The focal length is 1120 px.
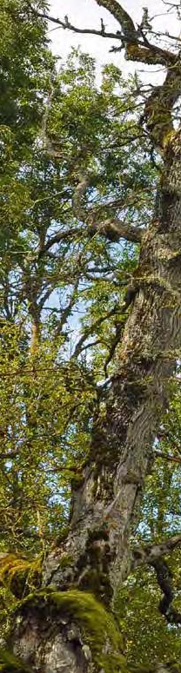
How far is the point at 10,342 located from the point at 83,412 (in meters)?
1.83

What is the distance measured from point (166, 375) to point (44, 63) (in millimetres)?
14369

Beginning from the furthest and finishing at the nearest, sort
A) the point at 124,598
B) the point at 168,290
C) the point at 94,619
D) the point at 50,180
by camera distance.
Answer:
the point at 50,180, the point at 124,598, the point at 168,290, the point at 94,619

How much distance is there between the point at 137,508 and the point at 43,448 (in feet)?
5.32

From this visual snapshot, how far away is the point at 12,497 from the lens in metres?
15.5

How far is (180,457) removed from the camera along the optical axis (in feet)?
60.4

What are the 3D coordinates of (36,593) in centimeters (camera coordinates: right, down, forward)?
(-62, 292, 1288)

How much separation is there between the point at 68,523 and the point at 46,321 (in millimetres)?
6824

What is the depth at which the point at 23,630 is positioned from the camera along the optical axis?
42.6 feet

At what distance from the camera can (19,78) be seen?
25.7m

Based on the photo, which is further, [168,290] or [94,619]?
[168,290]

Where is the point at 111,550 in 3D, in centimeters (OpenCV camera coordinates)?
(25, 255, 1346)

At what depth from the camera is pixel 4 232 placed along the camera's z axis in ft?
73.4

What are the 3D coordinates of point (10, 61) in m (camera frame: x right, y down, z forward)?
(-1.85, -6.41, 25.61)

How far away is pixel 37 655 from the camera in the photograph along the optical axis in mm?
12645

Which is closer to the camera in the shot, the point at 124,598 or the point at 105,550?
the point at 105,550

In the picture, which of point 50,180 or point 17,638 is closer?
point 17,638

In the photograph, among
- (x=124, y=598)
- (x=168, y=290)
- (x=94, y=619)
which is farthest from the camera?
(x=124, y=598)

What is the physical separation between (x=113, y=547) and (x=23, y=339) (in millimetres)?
4911

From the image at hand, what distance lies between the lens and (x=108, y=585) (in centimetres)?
1338

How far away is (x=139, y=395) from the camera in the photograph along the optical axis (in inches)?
561

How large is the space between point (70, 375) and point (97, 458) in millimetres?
1246

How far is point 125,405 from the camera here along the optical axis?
559 inches
